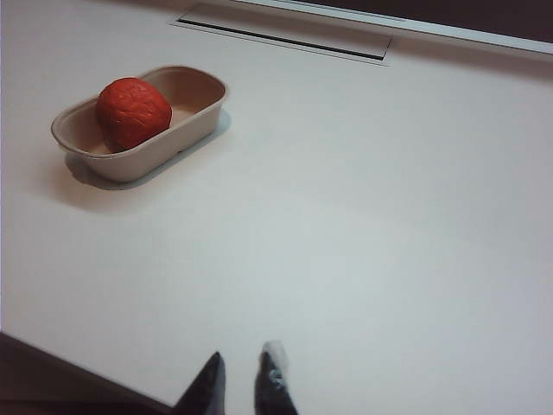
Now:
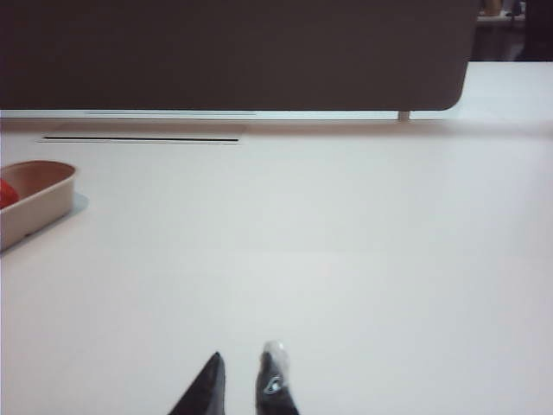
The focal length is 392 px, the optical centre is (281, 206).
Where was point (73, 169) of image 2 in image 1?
[224, 89]
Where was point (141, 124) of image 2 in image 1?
[279, 18]
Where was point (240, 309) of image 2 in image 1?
[386, 301]
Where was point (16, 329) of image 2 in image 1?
[177, 265]
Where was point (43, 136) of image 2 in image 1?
[179, 18]
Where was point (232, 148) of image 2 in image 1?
[377, 70]
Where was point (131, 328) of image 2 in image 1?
[280, 292]
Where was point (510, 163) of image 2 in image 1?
out of view
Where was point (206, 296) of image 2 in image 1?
[350, 274]
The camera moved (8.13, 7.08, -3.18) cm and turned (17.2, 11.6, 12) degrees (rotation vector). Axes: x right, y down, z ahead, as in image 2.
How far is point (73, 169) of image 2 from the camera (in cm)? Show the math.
Match in image 1: (224, 89)
Lens distortion: small
Without the rotation = (224, 89) rotated by (-17.2, -11.6, -12) degrees = (132, 229)
Disparity in y = 229 - 169 = 60 px
Pixels from centre = 229 - 206 = 23 px
Depth = (focal length × move down - pixels from centre × move ahead) / disparity = (392 × 7.08 - 23 × (-3.18)) / 60 = (2775.36 - (-73.14)) / 60 = 2848.5 / 60 = 47.5 cm
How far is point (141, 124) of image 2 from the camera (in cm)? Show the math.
Match in image 1: (279, 18)
Lens distortion: small
Without the rotation = (279, 18) rotated by (-17.2, -11.6, -12) degrees = (177, 156)
Disparity in x = 177 - 141 = 36 px
Pixels from centre = 177 - 281 = -104 px
Depth = (focal length × move right - pixels from centre × move ahead) / disparity = (392 × 8.13 - (-104) × (-3.18)) / 36 = (3186.96 - 330.72) / 36 = 2856.24 / 36 = 79.3 cm
